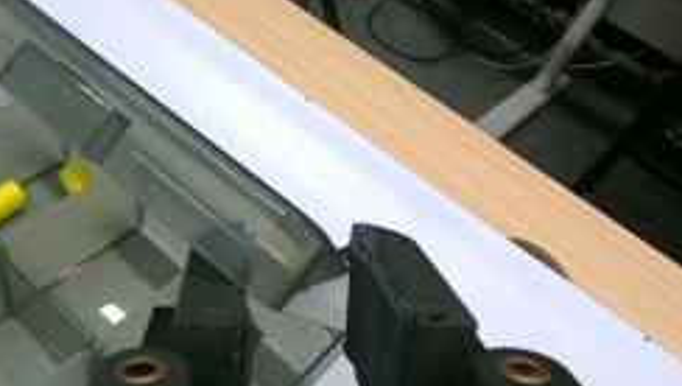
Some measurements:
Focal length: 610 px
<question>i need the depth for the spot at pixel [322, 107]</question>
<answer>Around 34.0 cm.</answer>
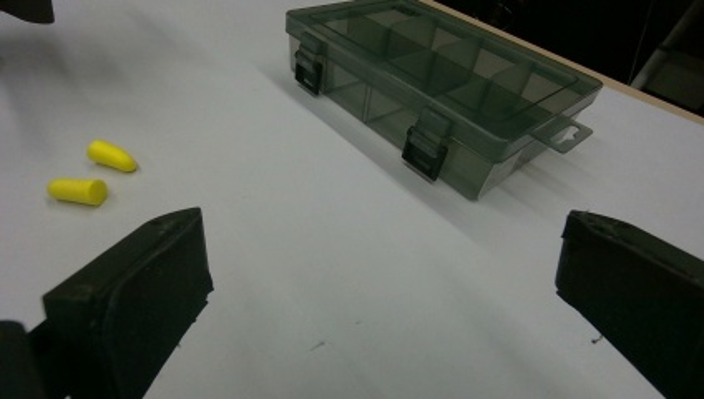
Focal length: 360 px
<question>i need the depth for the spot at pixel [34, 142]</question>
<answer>Around 20.8 cm.</answer>
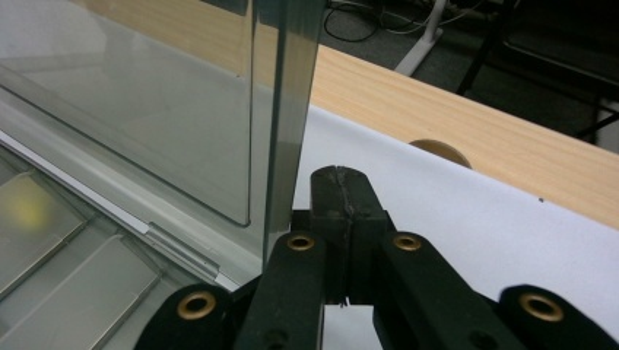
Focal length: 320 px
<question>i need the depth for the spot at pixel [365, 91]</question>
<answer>Around 25.7 cm.</answer>
